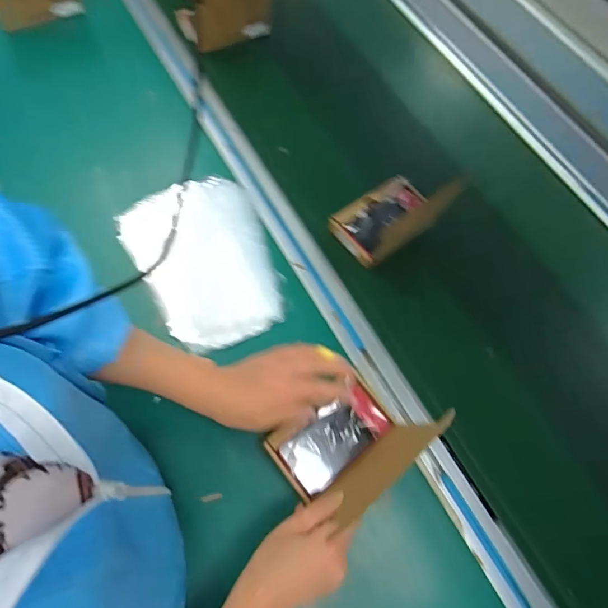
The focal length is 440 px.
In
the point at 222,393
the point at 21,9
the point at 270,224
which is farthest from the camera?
the point at 21,9

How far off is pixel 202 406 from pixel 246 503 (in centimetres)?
13.1

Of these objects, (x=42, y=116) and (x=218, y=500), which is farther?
(x=42, y=116)

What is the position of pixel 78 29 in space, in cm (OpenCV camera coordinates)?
(-38.4, -46.6, 74.8)

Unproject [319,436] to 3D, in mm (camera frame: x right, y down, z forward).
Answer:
(17, 144, 476)

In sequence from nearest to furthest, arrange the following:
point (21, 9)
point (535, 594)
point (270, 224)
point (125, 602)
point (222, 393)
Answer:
point (125, 602) < point (222, 393) < point (535, 594) < point (270, 224) < point (21, 9)

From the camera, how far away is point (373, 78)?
0.912 metres

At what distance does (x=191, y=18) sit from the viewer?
0.725 meters

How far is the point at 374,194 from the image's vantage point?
2.038 feet

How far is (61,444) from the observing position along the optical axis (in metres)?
0.197

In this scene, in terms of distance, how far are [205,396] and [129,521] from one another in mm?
151

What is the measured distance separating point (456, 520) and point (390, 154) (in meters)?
0.785

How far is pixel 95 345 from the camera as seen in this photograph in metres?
0.352

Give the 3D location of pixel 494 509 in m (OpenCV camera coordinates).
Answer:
(0.218, 0.235, 0.502)

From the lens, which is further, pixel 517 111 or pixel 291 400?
pixel 517 111

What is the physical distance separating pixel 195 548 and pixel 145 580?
18.1 centimetres

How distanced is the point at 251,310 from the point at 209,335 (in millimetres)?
59

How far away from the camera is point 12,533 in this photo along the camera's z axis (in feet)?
0.639

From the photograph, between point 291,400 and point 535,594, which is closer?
point 291,400

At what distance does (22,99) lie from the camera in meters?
0.718

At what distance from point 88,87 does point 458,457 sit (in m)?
0.798

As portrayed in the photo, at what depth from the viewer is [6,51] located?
0.719 m

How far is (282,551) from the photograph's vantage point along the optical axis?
359 millimetres
